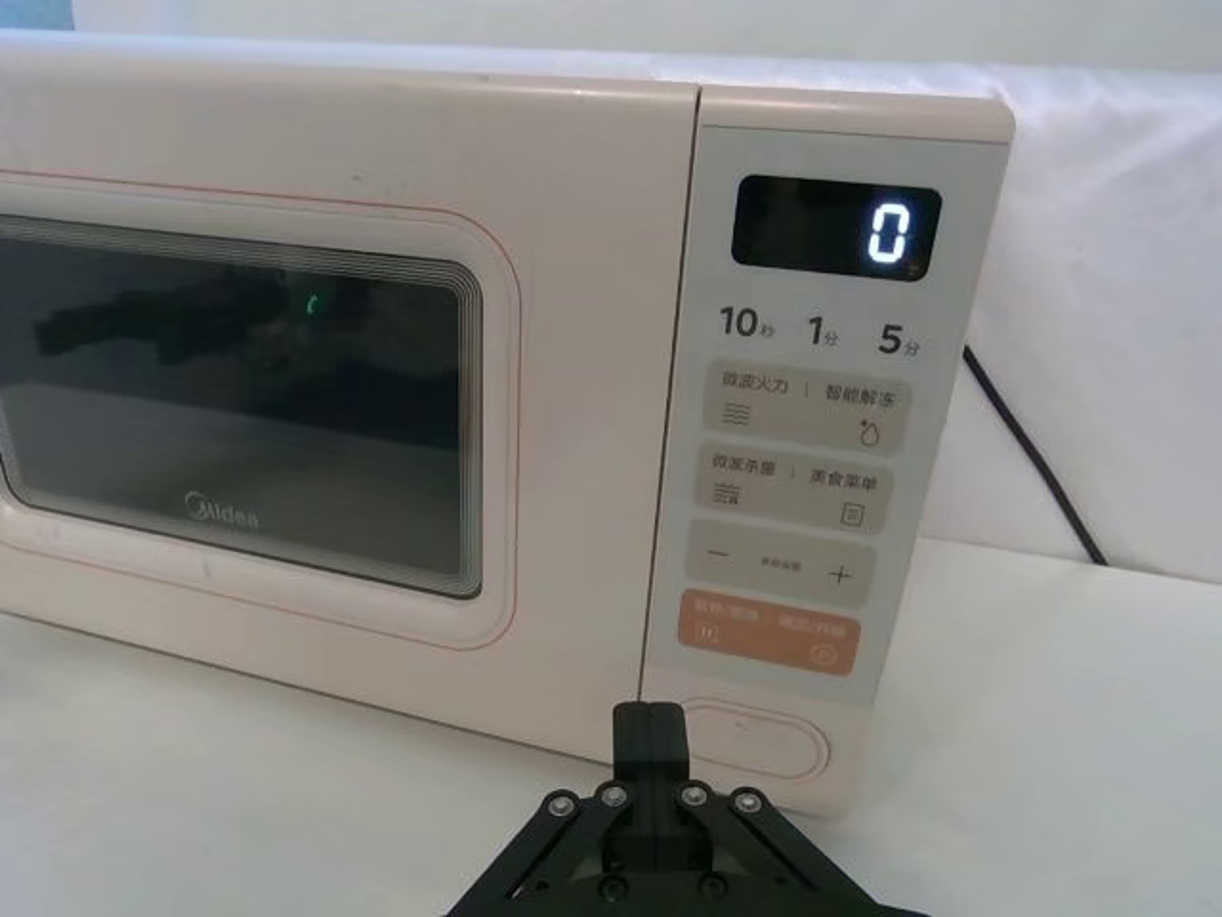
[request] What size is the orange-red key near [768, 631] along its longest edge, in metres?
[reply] 0.060 m
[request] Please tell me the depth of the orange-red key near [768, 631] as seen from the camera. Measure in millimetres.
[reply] 255 mm
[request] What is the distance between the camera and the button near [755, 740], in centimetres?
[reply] 27.3 cm
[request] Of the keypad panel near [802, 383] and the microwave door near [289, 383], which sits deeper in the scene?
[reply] The microwave door
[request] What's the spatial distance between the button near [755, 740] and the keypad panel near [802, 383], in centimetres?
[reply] 13.4 cm
